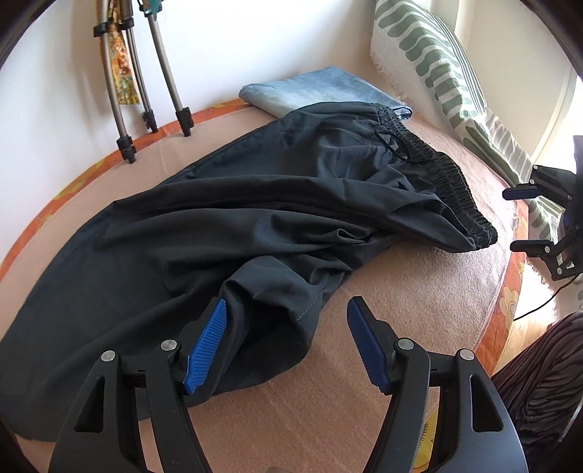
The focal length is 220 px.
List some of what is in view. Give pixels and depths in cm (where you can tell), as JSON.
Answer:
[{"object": "tripod legs", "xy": [163, 62]}, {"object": "dark pants", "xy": [255, 204]}, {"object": "pink blanket", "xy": [419, 309], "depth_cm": 17.4}]

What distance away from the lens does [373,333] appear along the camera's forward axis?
0.080 metres

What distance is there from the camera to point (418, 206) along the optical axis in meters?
0.180

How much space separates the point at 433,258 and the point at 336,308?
4.90 inches

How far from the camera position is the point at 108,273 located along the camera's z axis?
0.177m

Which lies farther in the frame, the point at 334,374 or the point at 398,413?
the point at 334,374

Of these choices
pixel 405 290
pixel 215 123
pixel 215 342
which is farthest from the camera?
pixel 215 123

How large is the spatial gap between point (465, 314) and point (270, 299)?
202 mm

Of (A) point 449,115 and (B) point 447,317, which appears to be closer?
(B) point 447,317

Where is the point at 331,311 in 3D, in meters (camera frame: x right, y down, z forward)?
(0.036, 0.057, 0.176)

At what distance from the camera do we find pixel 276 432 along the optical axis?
0.122m

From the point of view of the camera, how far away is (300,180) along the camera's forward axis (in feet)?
0.584

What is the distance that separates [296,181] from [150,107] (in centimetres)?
36.1

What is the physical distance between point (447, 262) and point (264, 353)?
209mm

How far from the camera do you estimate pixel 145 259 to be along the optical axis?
0.181 m

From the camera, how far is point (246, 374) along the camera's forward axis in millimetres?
137

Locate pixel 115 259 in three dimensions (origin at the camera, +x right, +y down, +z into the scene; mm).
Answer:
(-181, 18, 184)
